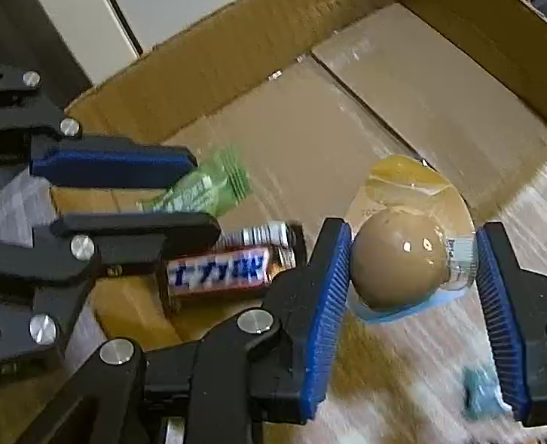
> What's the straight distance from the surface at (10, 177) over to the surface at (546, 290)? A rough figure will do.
Close to 352 mm.
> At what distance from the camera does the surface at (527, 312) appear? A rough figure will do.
Somewhere near 79 mm.
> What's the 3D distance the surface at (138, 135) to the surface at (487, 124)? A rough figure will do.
Best guess: 210 mm.
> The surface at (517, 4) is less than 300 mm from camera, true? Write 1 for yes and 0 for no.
1
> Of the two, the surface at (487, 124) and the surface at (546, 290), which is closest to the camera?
The surface at (546, 290) is closer to the camera.
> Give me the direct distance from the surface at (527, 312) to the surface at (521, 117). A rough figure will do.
Looks like 202 mm.
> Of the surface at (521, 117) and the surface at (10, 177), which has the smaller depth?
The surface at (521, 117).
